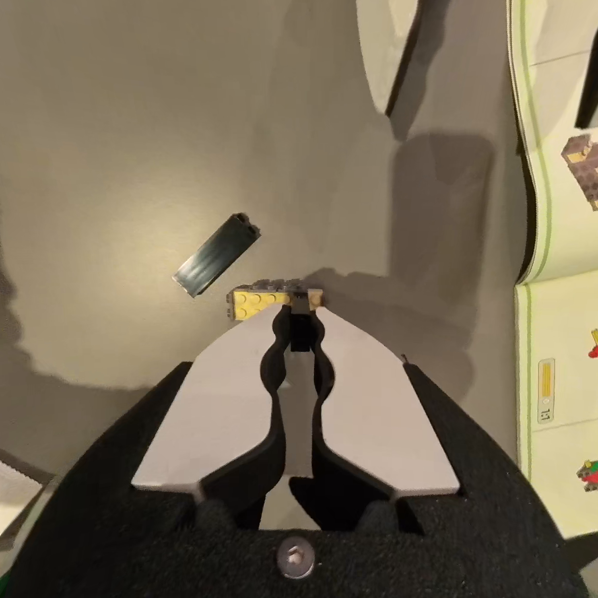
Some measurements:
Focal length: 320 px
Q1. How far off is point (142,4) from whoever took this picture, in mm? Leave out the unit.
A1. 162

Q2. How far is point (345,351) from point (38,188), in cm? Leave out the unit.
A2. 18.3

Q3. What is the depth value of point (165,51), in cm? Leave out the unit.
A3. 16.6

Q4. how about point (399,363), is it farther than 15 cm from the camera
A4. No

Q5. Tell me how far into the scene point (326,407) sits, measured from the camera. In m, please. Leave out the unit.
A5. 0.078

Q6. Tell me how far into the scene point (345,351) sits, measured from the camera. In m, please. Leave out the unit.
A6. 0.098

